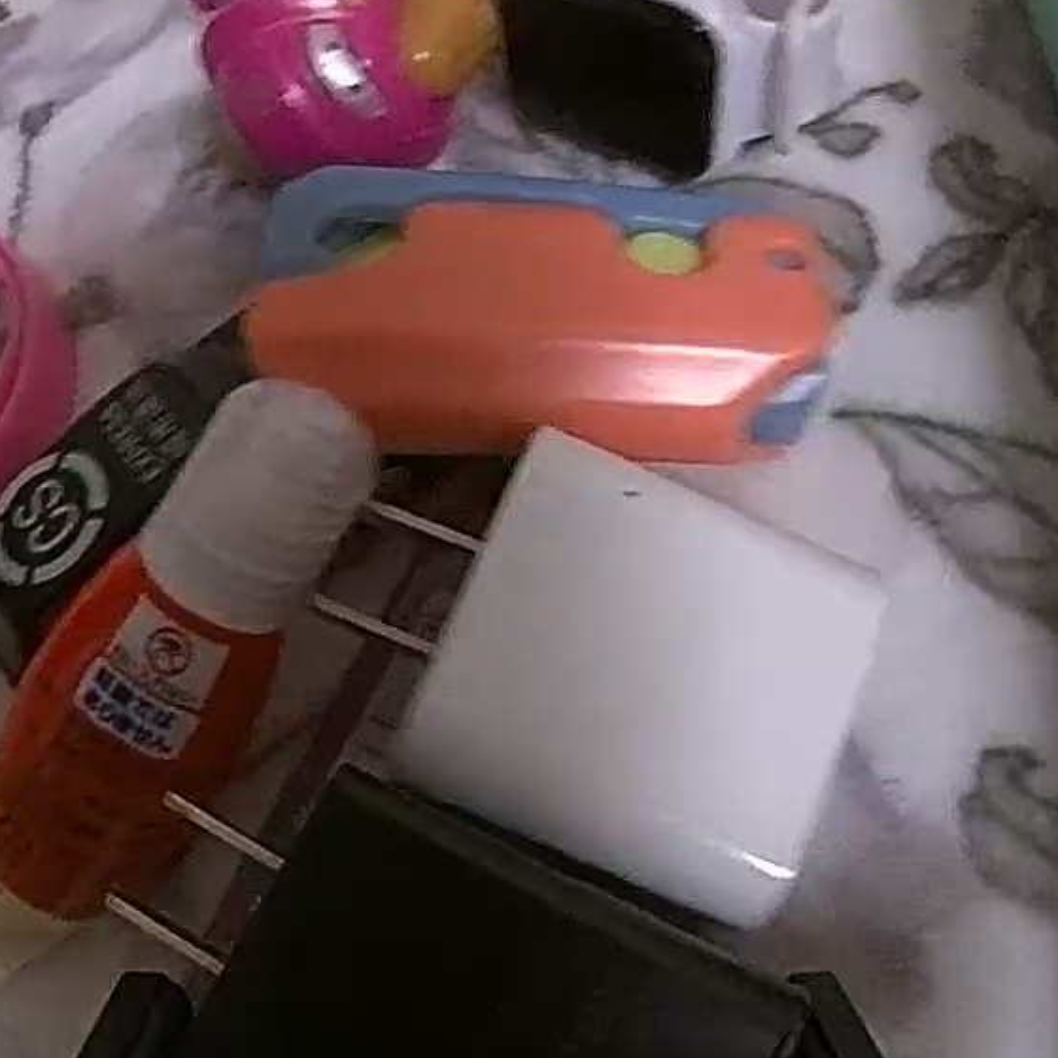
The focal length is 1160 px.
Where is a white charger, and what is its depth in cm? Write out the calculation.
Pixel: (641, 688)
Edge pixels: (459, 598), (837, 762)
Size in the image = √((837 − 459)² + (762 − 598)²) = 412 px
Real size ≈ 4.1 cm
Distance from the camera = focal length × real size ÷ size in the image = 1160 × 4.1 ÷ 412 = 11.5 cm
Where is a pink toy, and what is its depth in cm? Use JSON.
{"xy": [322, 42], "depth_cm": 14.3}
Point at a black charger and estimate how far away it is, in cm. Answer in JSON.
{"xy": [490, 1026], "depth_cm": 10.0}
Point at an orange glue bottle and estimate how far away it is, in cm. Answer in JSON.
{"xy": [135, 707], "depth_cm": 12.4}
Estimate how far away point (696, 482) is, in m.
0.148
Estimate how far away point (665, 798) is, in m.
0.110
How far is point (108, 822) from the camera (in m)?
0.131
